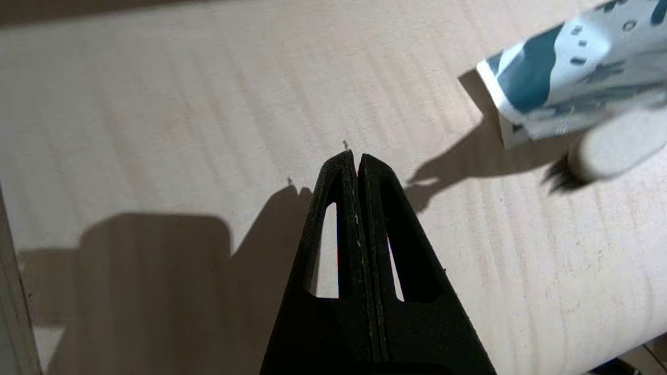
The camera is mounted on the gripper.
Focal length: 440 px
Question: What depth does the camera see point [113, 237] at in mm? Roughly is fine. Answer in JSON.
Answer: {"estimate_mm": 149}

Question: Please determine whether point [267, 78] is closer to the camera than point [9, 301]. Answer in JSON.
Answer: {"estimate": true}

Question: Compute the depth of point [518, 111] in camera coordinates. In mm, please. Roughly is fine. Answer in JSON.
Answer: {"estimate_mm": 204}

Question: Is point [111, 160] at less than 70 mm from the camera? Answer in JSON.
Answer: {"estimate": false}

Question: Which would the camera see as farther away: point [244, 105] or point [476, 171]? Answer in JSON.
Answer: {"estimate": "point [476, 171]"}

Question: Could you tell me how far apart point [9, 301] and point [244, 105] really are in mm? Roughly is fine. Answer in JSON.
Answer: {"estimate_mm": 860}

